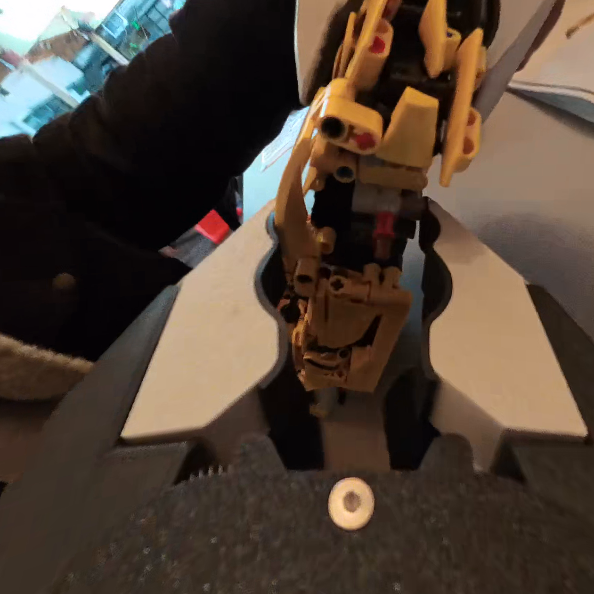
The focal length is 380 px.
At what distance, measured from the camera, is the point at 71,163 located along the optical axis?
367 mm

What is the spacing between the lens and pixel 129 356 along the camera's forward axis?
8.3 centimetres

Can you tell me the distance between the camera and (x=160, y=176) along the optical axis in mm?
360

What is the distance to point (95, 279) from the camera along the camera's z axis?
38.8 centimetres

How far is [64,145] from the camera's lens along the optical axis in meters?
0.365

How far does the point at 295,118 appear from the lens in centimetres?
69.6

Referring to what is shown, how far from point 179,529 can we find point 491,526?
1.52 inches

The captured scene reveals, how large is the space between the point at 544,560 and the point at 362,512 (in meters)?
0.022

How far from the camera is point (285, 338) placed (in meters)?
0.082

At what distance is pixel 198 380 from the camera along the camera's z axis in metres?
0.077

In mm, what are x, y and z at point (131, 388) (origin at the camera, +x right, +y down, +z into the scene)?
(-28, 15, 77)

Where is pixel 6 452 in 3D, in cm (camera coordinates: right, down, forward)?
(-19.7, 10.2, 32.5)

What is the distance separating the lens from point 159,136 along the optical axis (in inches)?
13.02

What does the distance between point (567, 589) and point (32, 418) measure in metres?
0.380

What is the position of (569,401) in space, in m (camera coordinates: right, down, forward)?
(0.048, 0.018, 0.062)
